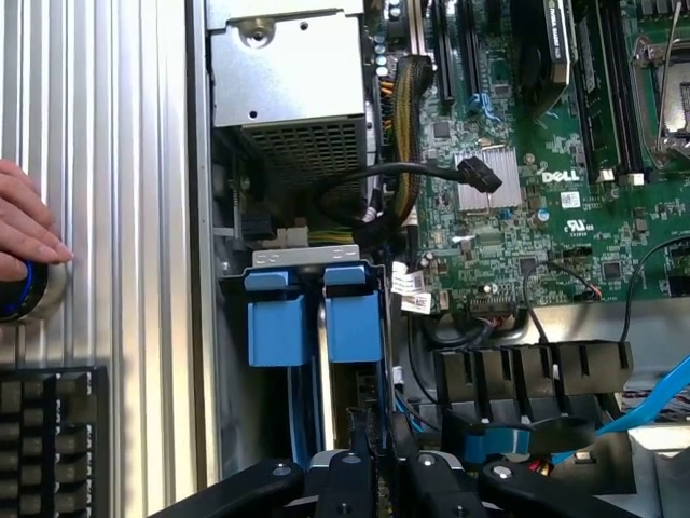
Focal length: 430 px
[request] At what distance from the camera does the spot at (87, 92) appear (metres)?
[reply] Around 0.37 metres
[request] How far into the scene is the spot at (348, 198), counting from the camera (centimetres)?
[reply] Around 29 centimetres
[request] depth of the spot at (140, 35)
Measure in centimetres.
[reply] Around 37 centimetres
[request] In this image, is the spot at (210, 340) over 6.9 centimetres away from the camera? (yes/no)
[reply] Yes
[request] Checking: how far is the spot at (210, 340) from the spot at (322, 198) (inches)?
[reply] Around 5 inches
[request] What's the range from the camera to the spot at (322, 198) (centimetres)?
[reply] Around 26 centimetres
